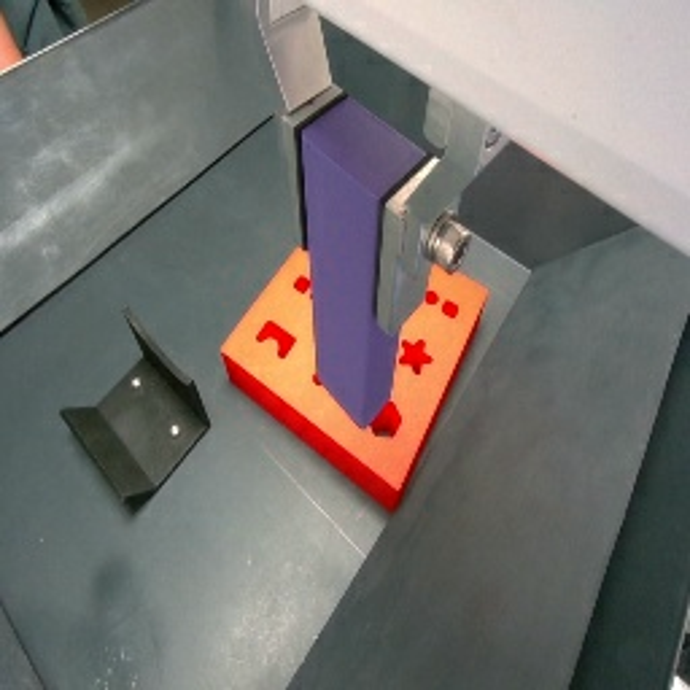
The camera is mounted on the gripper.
Query: How far is point x=664, y=532 from me, looking through this camera? Answer in centimeters. Roughly is fine. Tell me briefly.
Result: It's about 37 cm away.
Query: Looking at this photo, is point x=308, y=384 farther from the camera than point x=645, y=349? Write 1 for yes and 0 for no.
Result: 1
Query: What is the direct line distance between point x=254, y=33 and point x=308, y=384? Answer in centimeters. Roughly is fine. Tell me briefly.
Result: approx 56 cm
Query: Estimate depth: point x=254, y=33. Answer in centimeters. Roughly is fine. Tell me briefly.
Result: I'd estimate 76 cm.
